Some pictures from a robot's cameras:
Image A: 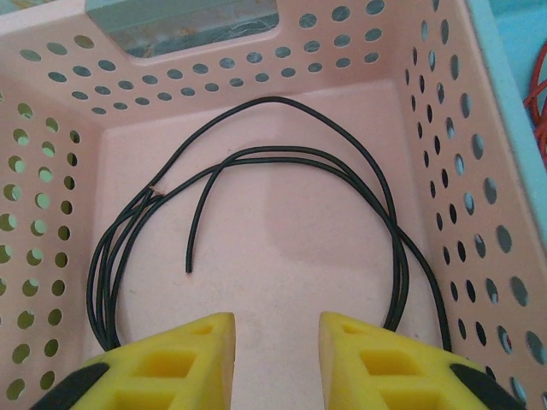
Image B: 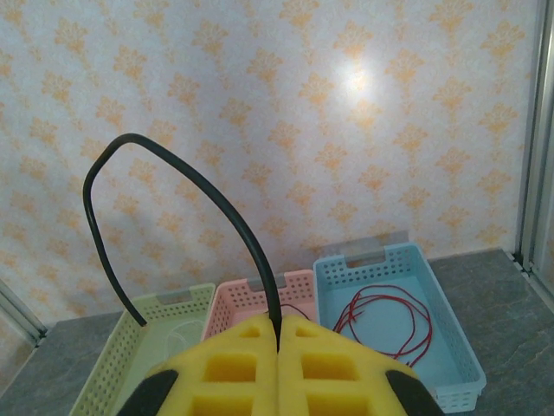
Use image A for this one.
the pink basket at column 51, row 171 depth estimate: 18.3 cm.
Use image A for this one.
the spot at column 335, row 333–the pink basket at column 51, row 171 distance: 18.0 cm.
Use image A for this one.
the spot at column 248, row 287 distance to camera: 17.6 cm.
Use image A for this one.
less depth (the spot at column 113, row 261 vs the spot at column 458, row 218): The spot at column 458, row 218.
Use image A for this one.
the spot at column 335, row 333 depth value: 7.6 cm.
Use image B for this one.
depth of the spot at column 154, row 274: 79.5 cm.
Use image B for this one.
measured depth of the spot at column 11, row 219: 73.2 cm.
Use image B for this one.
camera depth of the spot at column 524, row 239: 66.5 cm.
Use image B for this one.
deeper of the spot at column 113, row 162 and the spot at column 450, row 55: The spot at column 113, row 162.
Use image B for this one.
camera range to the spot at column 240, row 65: 54.7 cm.
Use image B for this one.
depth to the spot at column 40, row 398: 69.7 cm.
